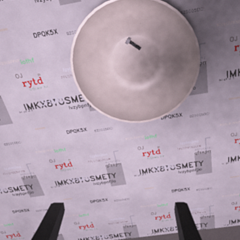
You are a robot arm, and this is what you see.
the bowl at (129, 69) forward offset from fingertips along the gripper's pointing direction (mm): 261
